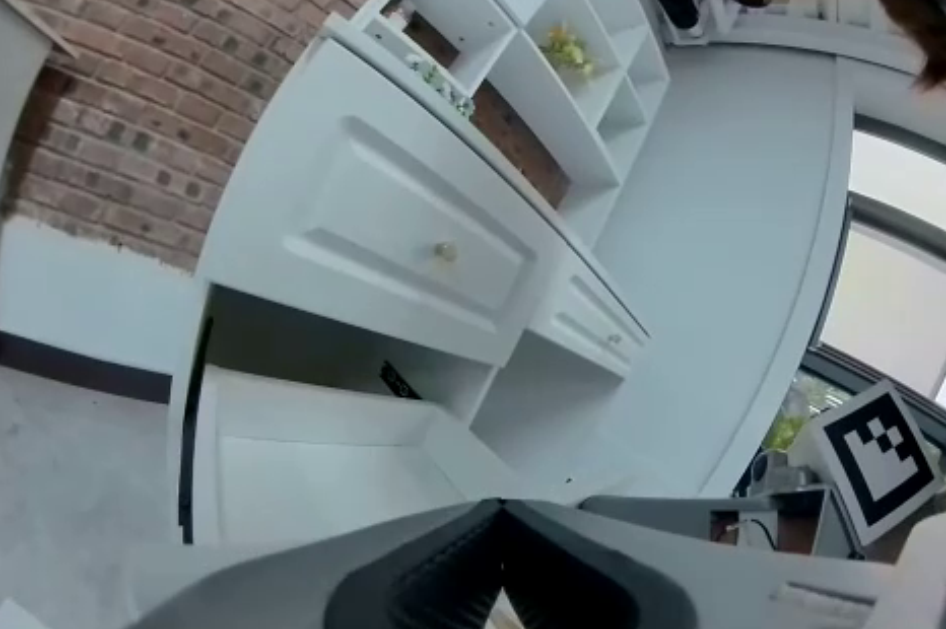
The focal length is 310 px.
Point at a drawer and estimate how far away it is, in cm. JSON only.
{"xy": [579, 317], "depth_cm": 55.9}
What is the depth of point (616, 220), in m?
1.313
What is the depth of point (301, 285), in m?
0.235
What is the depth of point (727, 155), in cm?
107.7
